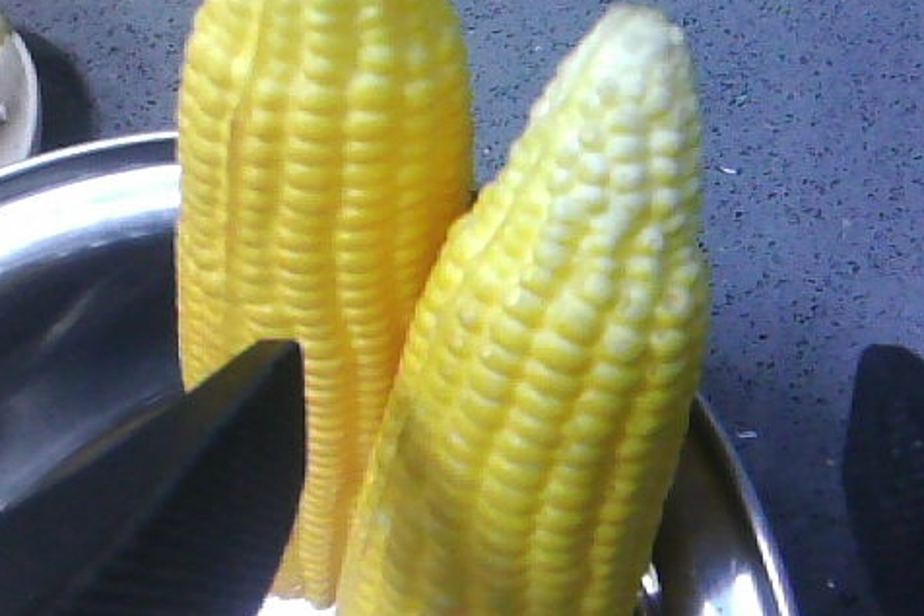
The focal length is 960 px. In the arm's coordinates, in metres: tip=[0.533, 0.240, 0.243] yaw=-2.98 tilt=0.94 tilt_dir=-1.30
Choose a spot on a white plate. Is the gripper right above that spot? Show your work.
White plate: at (4, 102)
Going straight down, the gripper lands at: (587, 413)
Gap right in the image ≈ -0.247 m
Gap up in the image ≈ 0.185 m
Image right, in the arm's axes = (cos(yaw), sin(yaw)) = (cos(-2.98), sin(-2.98)) = (-0.987, -0.161)
Image up, in the arm's axes = (-sin(yaw), cos(yaw)) = (0.161, -0.987)
Move = gap right × image right + gap up × image up = -0.247 × (-0.987, -0.161) + 0.185 × (0.161, -0.987) = (0.274, -0.143) m
New position = tip + move = (0.533, 0.240) + (0.274, -0.143) = (0.807, 0.097) m
Distance to move = √(0.274² + (-0.143)²) = 0.309 m
Lined up (within 0.02 m)? 0.309 ≥ 0.02, so no
